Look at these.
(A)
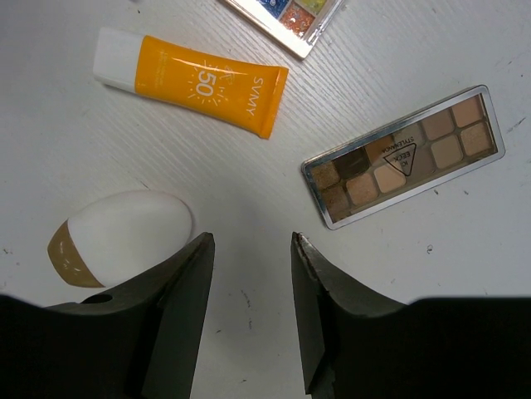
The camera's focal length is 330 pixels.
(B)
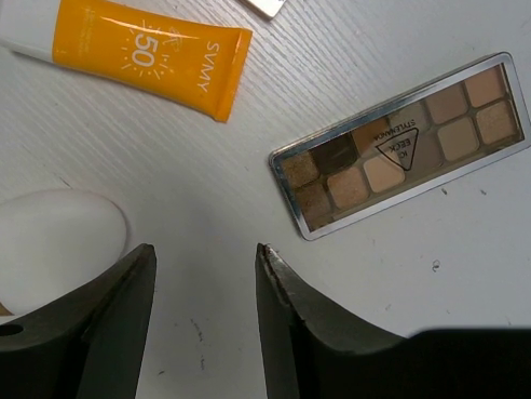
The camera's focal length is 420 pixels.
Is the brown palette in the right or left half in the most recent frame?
right
